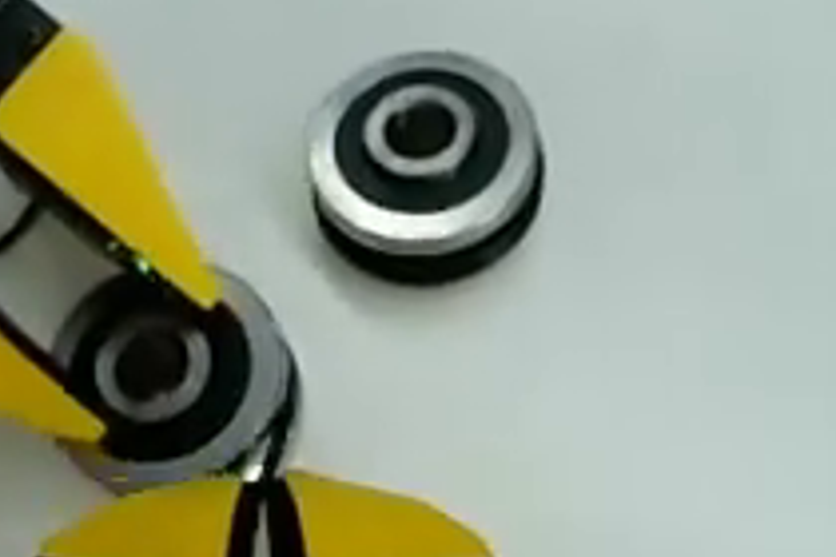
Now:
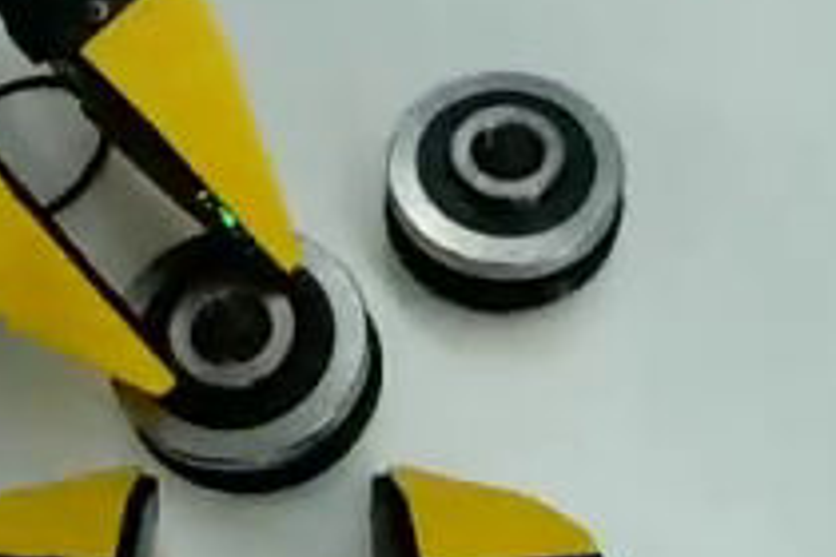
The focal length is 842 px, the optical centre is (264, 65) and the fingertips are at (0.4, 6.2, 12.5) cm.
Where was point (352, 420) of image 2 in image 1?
[276, 434]
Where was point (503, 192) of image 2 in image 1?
[419, 171]
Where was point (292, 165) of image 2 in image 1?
[199, 196]
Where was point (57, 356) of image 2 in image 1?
out of view
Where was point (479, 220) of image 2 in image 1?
[398, 201]
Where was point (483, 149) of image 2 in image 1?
[396, 131]
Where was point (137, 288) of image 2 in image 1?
[64, 335]
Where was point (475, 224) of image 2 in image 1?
[395, 205]
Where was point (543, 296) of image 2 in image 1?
[472, 264]
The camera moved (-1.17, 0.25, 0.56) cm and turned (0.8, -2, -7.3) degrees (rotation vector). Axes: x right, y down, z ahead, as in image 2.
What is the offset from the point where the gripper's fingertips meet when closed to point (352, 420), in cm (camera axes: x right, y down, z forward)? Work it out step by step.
In image 1: (276, 434)
Lens distortion: too large to triangulate
Depth by eye ≈ 12.1 cm
Right of the camera ≈ 1.3 cm
Down from the camera ≈ 5.5 cm
From the fingertips = (right, down, depth) − fingertips = (1.3, 5.5, 12.1) − (0.4, 6.2, 12.5) = (0.9, -0.7, -0.4) cm
If I closed now, would that point be between the fingertips? yes
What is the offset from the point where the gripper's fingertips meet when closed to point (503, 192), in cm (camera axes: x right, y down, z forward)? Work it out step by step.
In image 1: (419, 171)
Lens distortion: too large to triangulate
Depth by eye ≈ 13.3 cm
Right of the camera ≈ 3.9 cm
Down from the camera ≈ 2.1 cm
From the fingertips = (right, down, depth) − fingertips = (3.9, 2.1, 13.3) − (0.4, 6.2, 12.5) = (3.5, -4.1, 0.8) cm
If I closed now, would that point be between the fingertips? no
